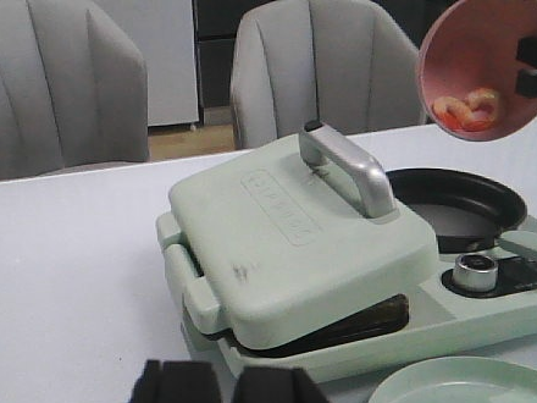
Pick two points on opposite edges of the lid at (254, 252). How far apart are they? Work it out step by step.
True size ≈ 18.0 cm
Endpoints: (180, 284), (391, 194)
Size in pixels = √((391 − 180)² + (284 − 194)²) = 229 px
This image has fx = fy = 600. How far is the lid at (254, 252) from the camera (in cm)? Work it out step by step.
Distance from the camera = focal length × true size / size in pixels = 600 × 18.0 / 229 = 47.2 cm
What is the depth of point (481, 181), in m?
0.647
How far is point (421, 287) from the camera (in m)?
0.503
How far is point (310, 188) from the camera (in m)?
0.519
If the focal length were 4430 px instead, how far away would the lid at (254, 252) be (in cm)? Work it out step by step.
Distance from the camera = focal length × true size / size in pixels = 4430 × 18.0 / 229 = 348.2 cm
